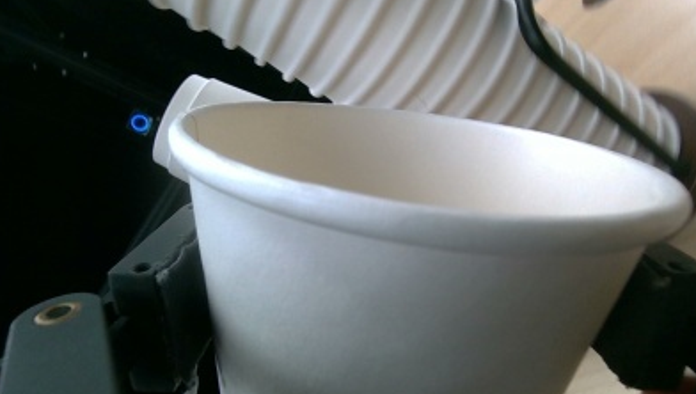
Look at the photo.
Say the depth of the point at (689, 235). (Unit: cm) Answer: 18.1 centimeters
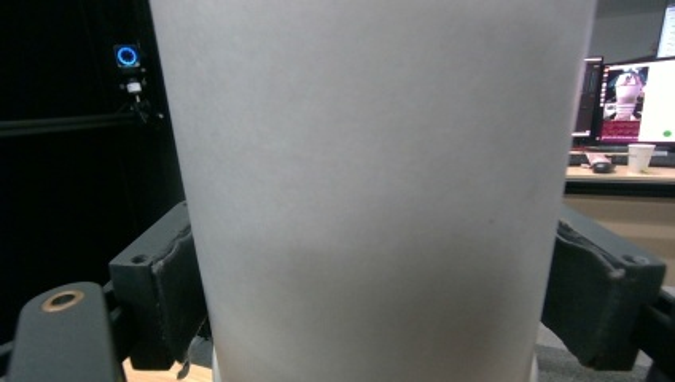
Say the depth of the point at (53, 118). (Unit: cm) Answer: 99.3 centimeters
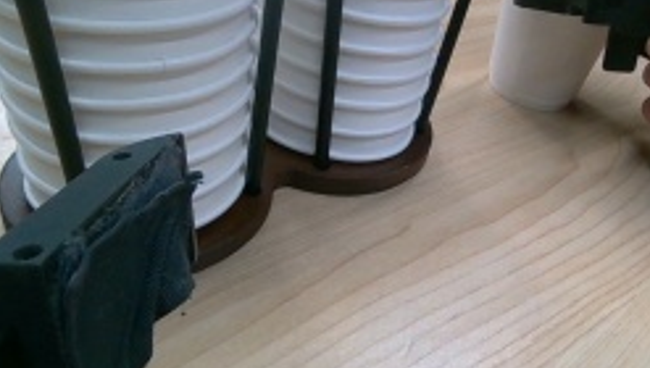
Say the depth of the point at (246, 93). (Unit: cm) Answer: 21.2 centimeters
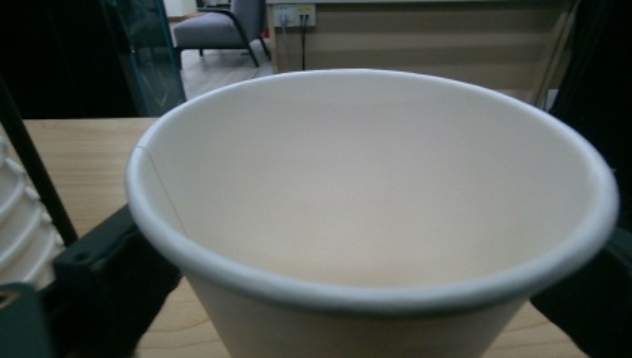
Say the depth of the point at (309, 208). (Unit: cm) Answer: 11.0 centimeters
